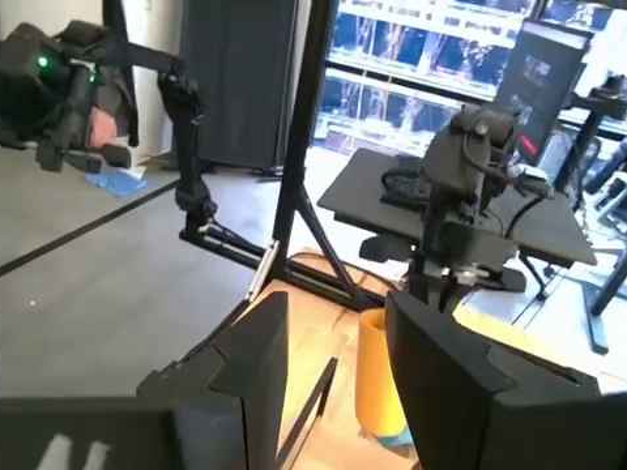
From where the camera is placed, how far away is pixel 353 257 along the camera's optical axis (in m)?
1.190

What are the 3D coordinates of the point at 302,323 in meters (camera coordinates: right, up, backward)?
(-0.025, -0.195, -0.934)

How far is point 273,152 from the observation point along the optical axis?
11.032 ft

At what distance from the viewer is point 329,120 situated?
13.681ft

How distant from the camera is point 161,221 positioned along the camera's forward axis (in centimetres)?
275.8

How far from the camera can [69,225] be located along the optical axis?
253.5cm

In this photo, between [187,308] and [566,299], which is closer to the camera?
[187,308]

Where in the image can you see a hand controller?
(72, 90)

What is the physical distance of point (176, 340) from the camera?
1.922 meters

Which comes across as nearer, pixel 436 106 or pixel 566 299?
pixel 566 299

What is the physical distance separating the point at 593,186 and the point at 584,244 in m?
2.600

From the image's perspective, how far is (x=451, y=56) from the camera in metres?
3.521

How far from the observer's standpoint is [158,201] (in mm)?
2973

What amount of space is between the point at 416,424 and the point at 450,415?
0.016 m

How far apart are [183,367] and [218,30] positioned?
328.4 centimetres

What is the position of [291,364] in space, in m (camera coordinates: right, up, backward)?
(-0.042, -0.253, -0.823)

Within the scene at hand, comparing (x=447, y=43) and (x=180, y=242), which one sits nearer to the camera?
(x=180, y=242)

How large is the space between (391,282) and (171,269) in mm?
1591
